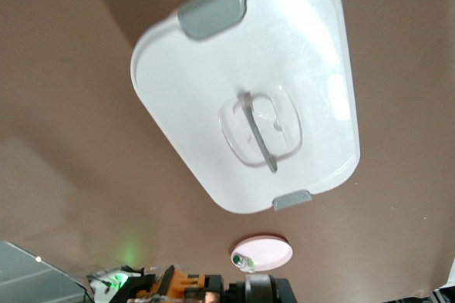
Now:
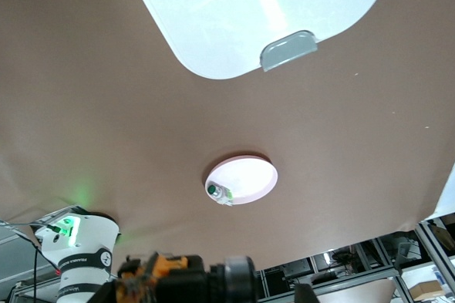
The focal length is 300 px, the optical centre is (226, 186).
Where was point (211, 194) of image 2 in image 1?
[236, 263]
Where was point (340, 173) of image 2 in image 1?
[349, 249]
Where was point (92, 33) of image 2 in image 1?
[155, 161]
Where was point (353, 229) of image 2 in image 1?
[367, 293]
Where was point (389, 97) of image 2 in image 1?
[386, 197]
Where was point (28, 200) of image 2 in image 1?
[89, 259]
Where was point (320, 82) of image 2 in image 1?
hidden
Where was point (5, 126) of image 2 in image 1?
[84, 213]
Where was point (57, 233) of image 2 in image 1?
[108, 287]
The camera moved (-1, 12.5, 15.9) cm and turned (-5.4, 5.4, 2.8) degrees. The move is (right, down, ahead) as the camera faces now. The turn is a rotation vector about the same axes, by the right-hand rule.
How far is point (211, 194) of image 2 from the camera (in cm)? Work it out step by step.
Same point in image 1: (236, 263)
Lens distortion: small
With the camera's turn undone = (236, 263) rotated by (5.4, -5.4, -2.8) degrees = (211, 234)
Shift in y = 234 − 194 = 40 px
Pixels from centre = 234 − 186 = 48 px
Depth = (focal length × move down − pixels from centre × move ahead) / shift = (300 × 12.5 − 48 × 15.9) / 40 = (3750 − 763.2) / 40 = 2986.8 / 40 = 74.7 cm
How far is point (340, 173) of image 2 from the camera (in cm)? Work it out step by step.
Same point in image 1: (349, 249)
Lens distortion: small
With the camera's turn undone = (349, 249) rotated by (5.4, -5.4, -2.8) degrees = (318, 213)
Shift in y = 213 − 173 = 40 px
Pixels from centre = 213 − 186 = 27 px
Depth = (focal length × move down − pixels from centre × move ahead) / shift = (300 × 12.5 − 27 × 15.9) / 40 = (3750 − 429.3) / 40 = 3320.7 / 40 = 83.0 cm
